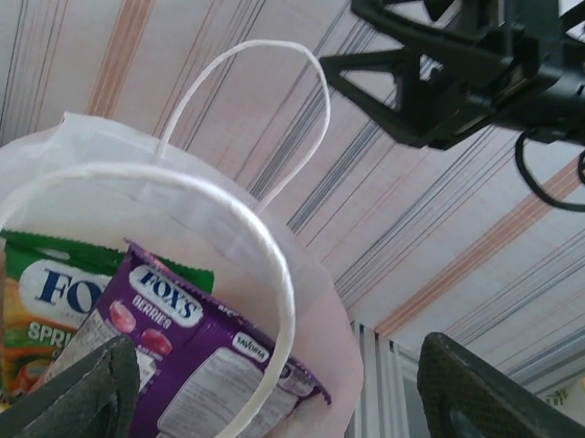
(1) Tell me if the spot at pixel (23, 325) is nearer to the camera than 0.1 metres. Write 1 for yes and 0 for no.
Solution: 0
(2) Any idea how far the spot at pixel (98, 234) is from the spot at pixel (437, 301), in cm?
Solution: 50.9
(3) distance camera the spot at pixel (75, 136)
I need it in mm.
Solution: 222
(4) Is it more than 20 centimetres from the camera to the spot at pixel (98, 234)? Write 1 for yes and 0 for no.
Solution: 1
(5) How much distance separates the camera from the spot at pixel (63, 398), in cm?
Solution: 6.5
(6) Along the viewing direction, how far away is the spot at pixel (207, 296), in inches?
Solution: 8.3
